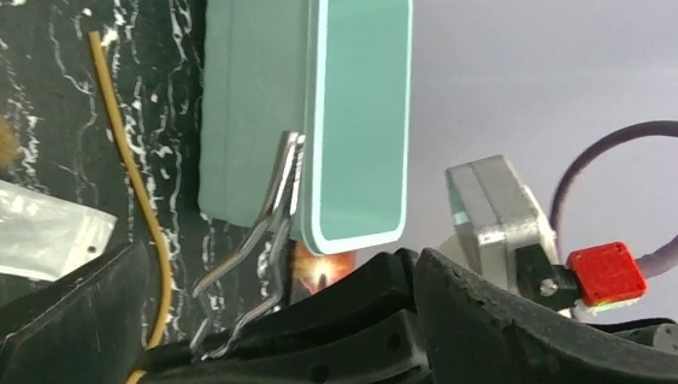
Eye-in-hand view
distance from camera to point (x=453, y=126)? Answer in centimetres. A rough figure will do.
78 centimetres, roughly.
what is distance between point (x=660, y=277) and point (x=453, y=126)
Answer in centimetres. A rough figure will do.
Close to 32 centimetres.
Point (x=87, y=337): less than 20 centimetres from camera? Write 1 for yes and 0 for no.
1
From point (x=522, y=170), how far is point (x=453, y=137)? Answer in centimetres. A rough figure will do.
That's roughly 10 centimetres.
